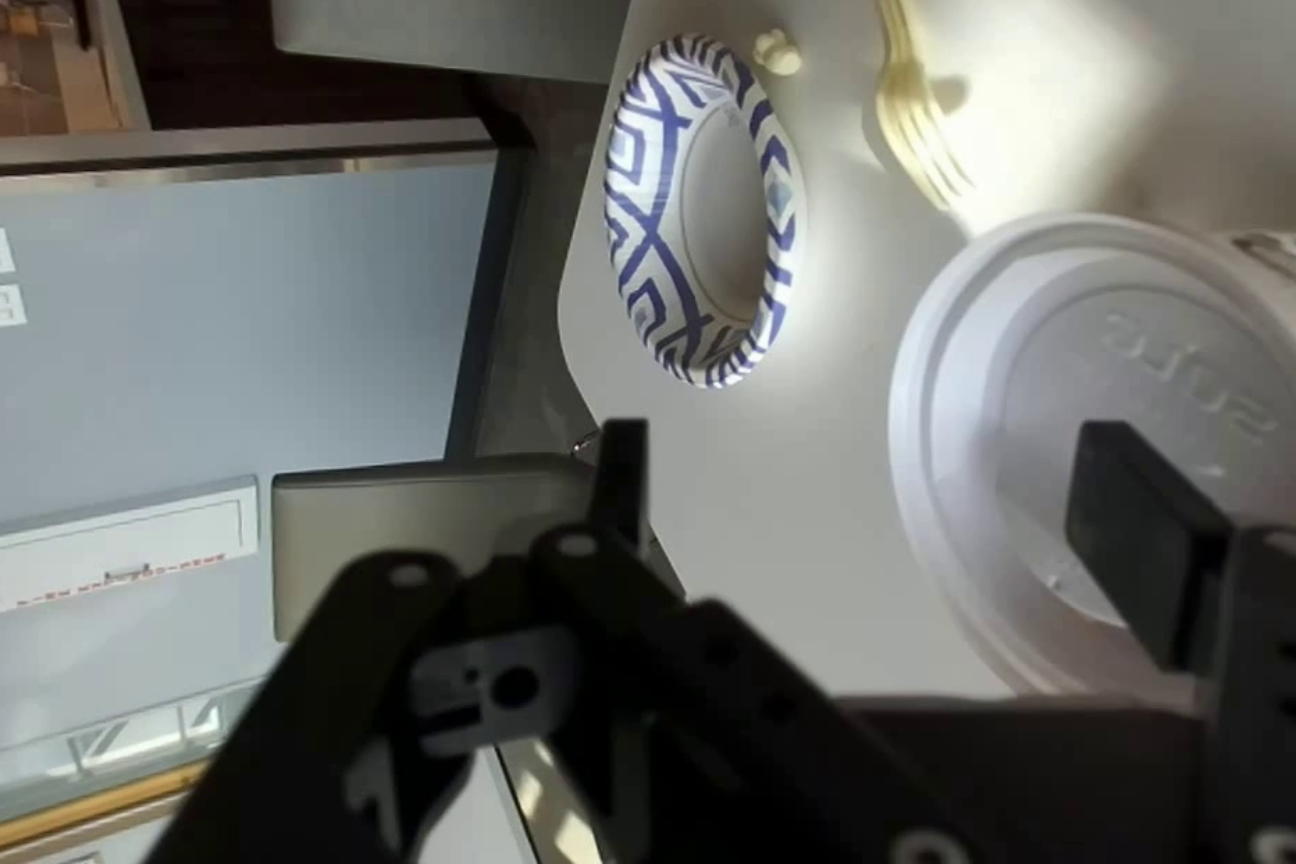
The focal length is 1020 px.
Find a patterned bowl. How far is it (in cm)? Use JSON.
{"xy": [701, 228], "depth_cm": 49.6}
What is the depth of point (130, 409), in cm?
232.3
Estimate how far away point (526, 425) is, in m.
2.881
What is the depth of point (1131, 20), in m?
0.286
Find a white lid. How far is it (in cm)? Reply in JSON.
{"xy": [1085, 319], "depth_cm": 18.1}
